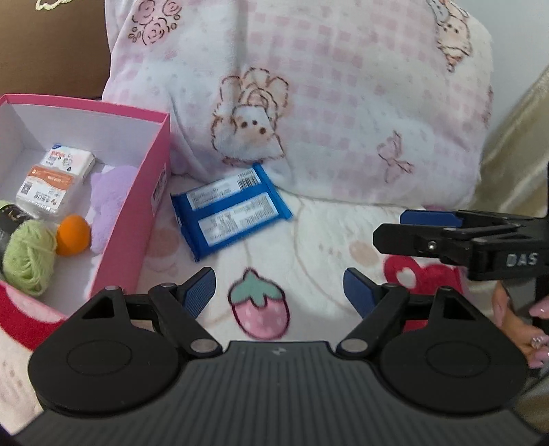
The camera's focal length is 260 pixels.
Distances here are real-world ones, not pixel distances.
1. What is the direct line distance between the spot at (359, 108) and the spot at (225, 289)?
10.7 inches
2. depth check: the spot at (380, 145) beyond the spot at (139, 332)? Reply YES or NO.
YES
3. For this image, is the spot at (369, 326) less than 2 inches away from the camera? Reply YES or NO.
NO
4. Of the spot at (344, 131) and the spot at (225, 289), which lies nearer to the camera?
The spot at (225, 289)
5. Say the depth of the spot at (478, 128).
13.0 inches
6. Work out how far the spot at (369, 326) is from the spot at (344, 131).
11.3 inches
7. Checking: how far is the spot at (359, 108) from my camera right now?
11.8 inches
